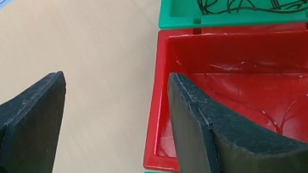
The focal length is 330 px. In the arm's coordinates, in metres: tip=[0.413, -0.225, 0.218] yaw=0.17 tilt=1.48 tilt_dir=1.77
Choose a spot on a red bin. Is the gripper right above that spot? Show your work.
Red bin: at (157, 114)
Where the gripper would land: (193, 172)
Error right in the image: about -0.014 m
Error up in the image: about 0.032 m
Image right, in the arm's axes = (cos(yaw), sin(yaw)) = (cos(0.17), sin(0.17)) = (0.986, 0.169)
Image up, in the arm's axes = (-sin(yaw), cos(yaw)) = (-0.169, 0.986)
Move = error right * image right + error up * image up = -0.014 * (0.986, 0.169) + 0.032 * (-0.169, 0.986) = (-0.019, 0.029) m
Target = tip + move = (0.413, -0.225) + (-0.019, 0.029) = (0.394, -0.196) m
Distance to move = sqrt((-0.019)^2 + 0.029^2) = 0.035 m
Lined up (within 0.02 m)? 0.035 >= 0.02, so no
